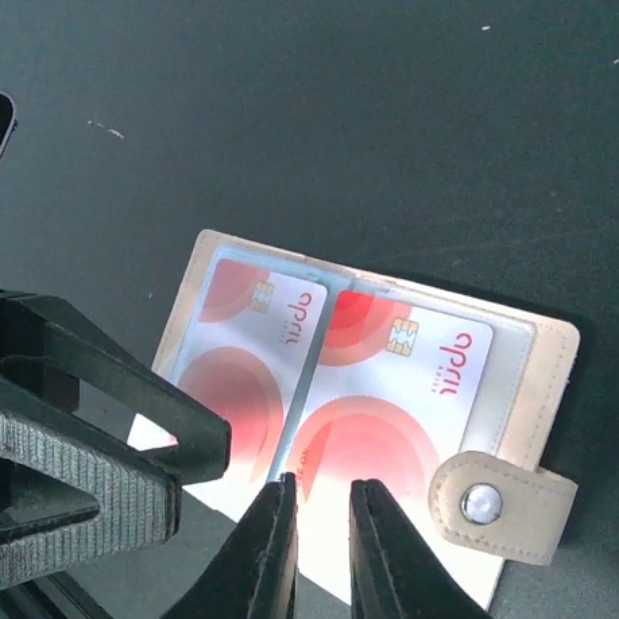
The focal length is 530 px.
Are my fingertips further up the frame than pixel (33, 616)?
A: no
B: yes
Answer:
B
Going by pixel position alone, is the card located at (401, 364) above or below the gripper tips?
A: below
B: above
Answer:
B
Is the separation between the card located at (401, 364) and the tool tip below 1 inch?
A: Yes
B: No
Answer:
B
